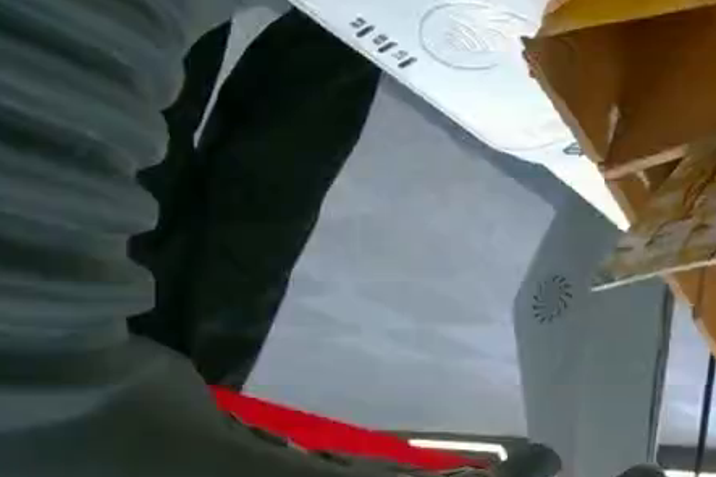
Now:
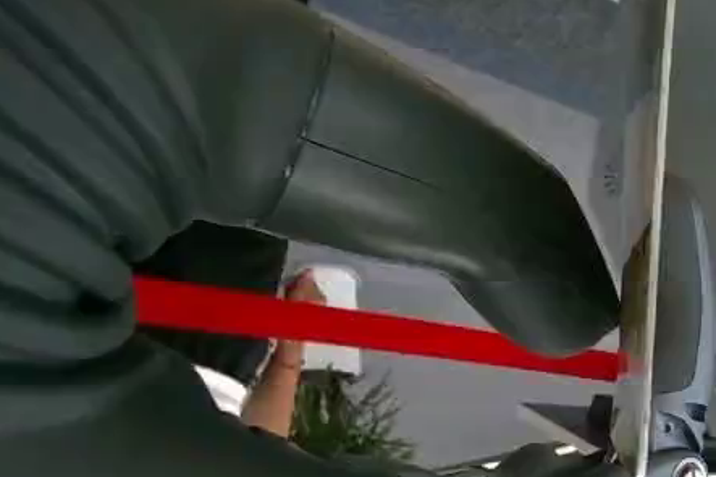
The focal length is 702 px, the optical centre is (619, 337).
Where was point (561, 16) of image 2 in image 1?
hidden
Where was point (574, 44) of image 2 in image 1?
hidden
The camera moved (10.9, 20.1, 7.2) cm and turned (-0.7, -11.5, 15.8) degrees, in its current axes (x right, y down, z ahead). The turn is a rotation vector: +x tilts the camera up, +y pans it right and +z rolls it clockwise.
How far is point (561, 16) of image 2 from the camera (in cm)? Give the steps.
Match in image 1: hidden, so can't triangulate
Estimated depth ≈ 155.1 cm
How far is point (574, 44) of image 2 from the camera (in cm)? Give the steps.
Match in image 1: hidden, so can't triangulate
Estimated depth ≈ 163.9 cm
